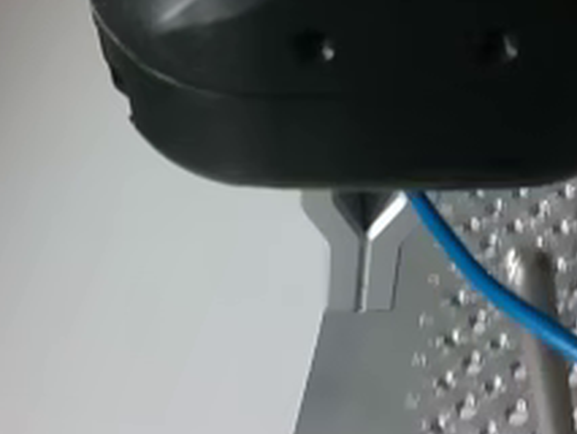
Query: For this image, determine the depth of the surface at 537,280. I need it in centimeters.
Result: Around 19.2 centimeters.
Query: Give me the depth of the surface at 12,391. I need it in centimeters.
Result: Around 122.8 centimeters.
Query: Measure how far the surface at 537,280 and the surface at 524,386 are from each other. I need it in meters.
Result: Around 0.157 meters.
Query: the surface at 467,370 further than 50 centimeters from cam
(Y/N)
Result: N.
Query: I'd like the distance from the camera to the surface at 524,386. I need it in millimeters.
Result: Around 334 millimeters.
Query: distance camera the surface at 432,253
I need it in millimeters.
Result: Around 384 millimeters.
